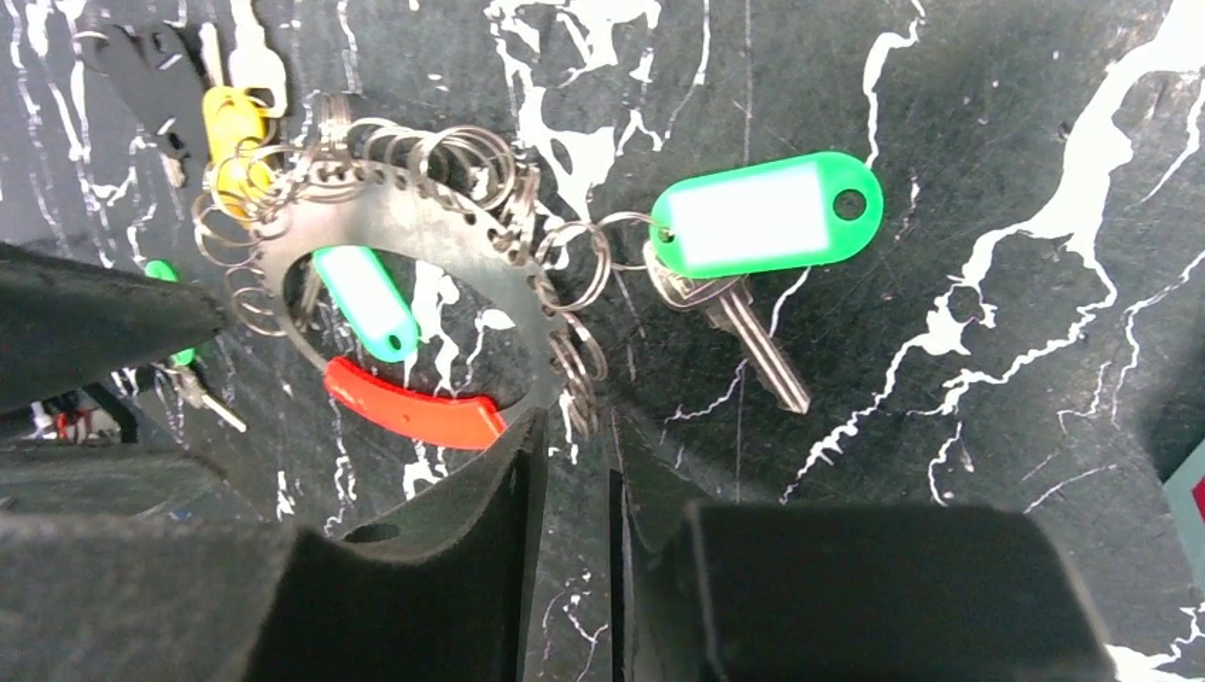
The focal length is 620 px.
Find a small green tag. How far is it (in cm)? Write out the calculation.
Location: (785, 213)
Endpoints: (652, 242), (882, 196)
Apparent size = sqrt((882 - 652)^2 + (242 - 196)^2) = 235 px
Real size ≈ 4.8 cm
Depth = focal length * real size / apparent size = 620 * 4.8 / 235 = 12.7 cm
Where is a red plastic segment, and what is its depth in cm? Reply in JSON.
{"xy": [454, 422], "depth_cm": 19.9}
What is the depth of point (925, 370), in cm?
12.6
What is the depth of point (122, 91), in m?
0.226
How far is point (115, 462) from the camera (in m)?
0.130
